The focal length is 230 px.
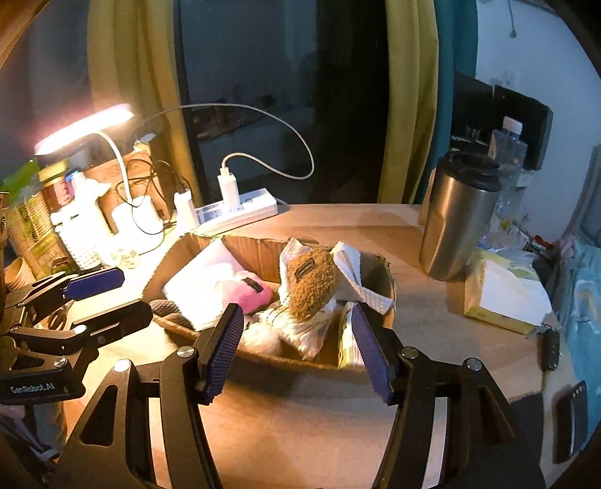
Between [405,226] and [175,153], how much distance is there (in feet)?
1.666

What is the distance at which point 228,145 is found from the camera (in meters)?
0.642

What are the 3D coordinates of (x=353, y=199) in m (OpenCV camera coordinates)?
(0.247, -0.204, 0.984)

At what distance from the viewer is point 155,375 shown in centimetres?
6.3

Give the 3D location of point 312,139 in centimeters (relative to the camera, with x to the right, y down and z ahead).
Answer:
(5.8, -38.9, 78.1)

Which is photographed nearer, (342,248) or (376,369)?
(376,369)

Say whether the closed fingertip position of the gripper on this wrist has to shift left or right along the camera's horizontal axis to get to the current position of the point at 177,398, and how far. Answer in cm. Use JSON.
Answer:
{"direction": "left", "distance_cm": 3.7}

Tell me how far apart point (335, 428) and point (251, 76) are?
0.840 meters

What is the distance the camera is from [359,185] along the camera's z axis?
947mm

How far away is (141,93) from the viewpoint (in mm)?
373

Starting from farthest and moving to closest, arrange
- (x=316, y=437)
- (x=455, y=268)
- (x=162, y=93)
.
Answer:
1. (x=162, y=93)
2. (x=455, y=268)
3. (x=316, y=437)

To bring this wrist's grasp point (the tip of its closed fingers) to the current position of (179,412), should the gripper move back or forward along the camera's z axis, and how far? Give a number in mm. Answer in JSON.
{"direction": "back", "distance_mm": 83}

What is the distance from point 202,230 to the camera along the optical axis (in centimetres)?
37.6

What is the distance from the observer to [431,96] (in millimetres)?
593

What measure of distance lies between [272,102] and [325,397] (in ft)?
2.581

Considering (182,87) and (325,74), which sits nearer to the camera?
(182,87)

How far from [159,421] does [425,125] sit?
3.333 ft

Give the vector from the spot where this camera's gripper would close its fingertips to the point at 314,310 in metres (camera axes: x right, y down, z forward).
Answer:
(0.015, 0.019, 0.069)

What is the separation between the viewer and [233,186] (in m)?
0.388

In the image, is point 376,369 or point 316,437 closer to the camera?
point 376,369

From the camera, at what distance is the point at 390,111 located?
0.640 metres

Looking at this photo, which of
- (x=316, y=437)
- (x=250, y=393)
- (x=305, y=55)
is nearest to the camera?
(x=316, y=437)

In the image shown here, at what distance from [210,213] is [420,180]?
2.635 feet

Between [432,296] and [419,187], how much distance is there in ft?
2.355

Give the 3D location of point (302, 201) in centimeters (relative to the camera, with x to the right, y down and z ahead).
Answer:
(2.2, -17.6, 90.0)

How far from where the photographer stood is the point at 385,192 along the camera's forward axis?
2.734ft

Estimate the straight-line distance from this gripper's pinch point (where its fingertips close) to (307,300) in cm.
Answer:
6.8
